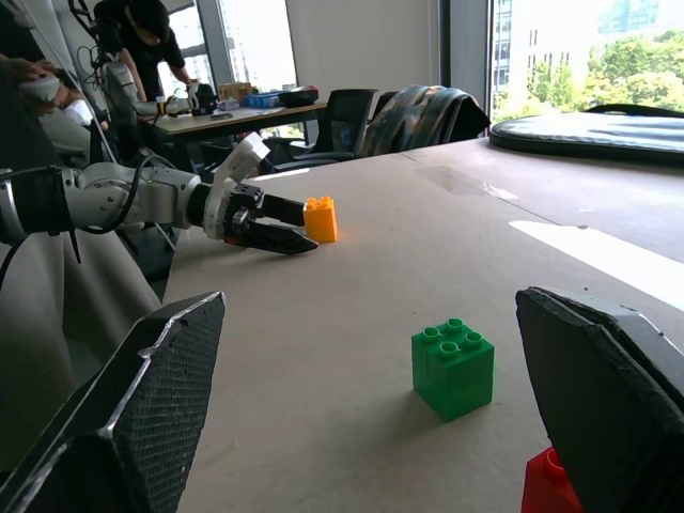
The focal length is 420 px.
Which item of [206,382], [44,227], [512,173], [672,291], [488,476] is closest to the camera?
[206,382]

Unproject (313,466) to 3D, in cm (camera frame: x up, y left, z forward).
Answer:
(-10.1, 1.1, 20.2)

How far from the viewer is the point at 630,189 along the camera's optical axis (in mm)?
455

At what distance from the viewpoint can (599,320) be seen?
0.074 m

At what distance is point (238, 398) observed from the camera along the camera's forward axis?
0.823 ft

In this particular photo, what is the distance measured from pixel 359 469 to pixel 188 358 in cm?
14.8

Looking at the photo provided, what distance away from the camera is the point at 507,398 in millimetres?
224

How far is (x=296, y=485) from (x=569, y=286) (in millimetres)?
234

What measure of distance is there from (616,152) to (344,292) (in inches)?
17.89

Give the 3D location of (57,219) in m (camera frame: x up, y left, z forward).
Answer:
(0.037, 0.271, 0.404)

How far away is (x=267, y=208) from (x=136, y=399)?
16.11 inches

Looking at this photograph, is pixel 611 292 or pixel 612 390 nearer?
pixel 612 390

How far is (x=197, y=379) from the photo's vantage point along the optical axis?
83 millimetres

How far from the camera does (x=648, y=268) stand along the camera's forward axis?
31.0 centimetres

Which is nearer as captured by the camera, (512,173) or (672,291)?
(672,291)

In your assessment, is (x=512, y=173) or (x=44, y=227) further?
(x=512, y=173)

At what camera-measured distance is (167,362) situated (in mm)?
71

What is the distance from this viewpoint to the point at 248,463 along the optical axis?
208 mm

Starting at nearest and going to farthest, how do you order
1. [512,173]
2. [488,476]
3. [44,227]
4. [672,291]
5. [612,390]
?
[612,390] < [488,476] < [672,291] < [44,227] < [512,173]

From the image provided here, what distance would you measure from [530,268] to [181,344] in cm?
31.6

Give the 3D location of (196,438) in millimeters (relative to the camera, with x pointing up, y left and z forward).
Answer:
(-35, 27, 82)

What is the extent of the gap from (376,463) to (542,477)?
7.8cm

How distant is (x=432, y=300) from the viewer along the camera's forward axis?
12.38 inches
